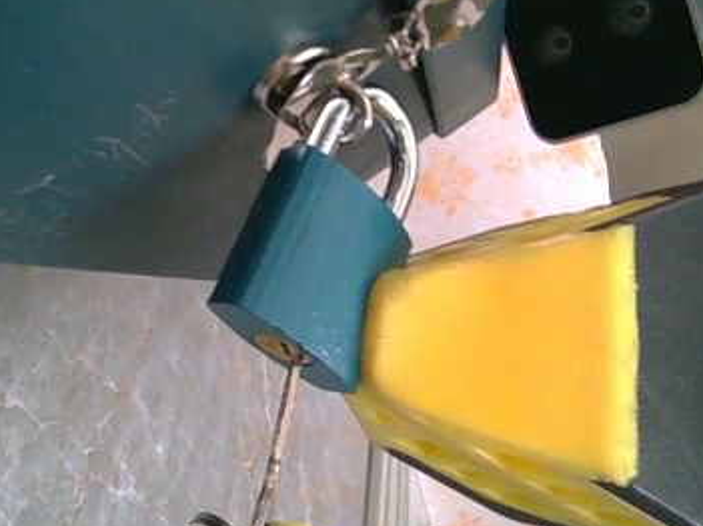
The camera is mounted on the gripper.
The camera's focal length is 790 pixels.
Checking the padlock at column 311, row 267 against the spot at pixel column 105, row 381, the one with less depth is the padlock at column 311, row 267.
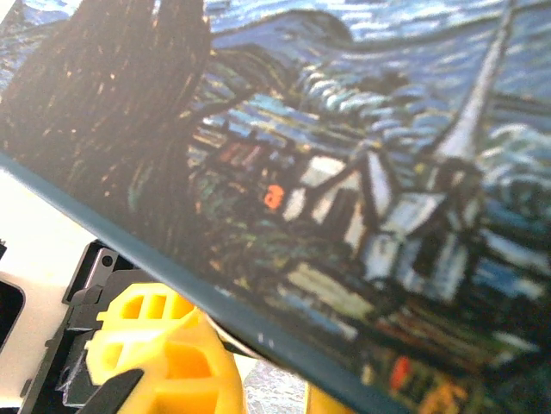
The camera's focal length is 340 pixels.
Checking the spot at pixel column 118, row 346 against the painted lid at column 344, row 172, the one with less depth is the painted lid at column 344, row 172.
